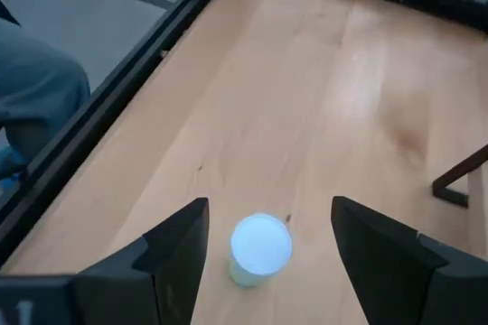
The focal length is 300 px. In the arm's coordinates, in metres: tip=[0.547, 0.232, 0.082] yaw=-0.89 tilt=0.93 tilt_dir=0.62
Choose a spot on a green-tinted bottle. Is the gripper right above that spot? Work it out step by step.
Green-tinted bottle: at (260, 247)
Going straight down, the gripper lands at: (267, 231)
Offset right in the picture ≈ -0.003 m
Offset up in the picture ≈ -0.007 m
Picture right, in the arm's axes = (cos(yaw), sin(yaw)) = (cos(-0.89), sin(-0.89)) = (0.629, -0.777)
Picture up, in the arm's axes = (-sin(yaw), cos(yaw)) = (0.777, 0.629)
Move = offset right · picture right + offset up · picture up = -0.003 · (0.629, -0.777) + (-0.007) · (0.777, 0.629) = (-0.007, -0.002) m
Goal = tip + move = (0.547, 0.232) + (-0.007, -0.002) = (0.540, 0.230) m
Length of the move = √((-0.007)² + (-0.002)²) = 0.007 m
Lined up (within 0.02 m)? 0.007 < 0.02, so yes
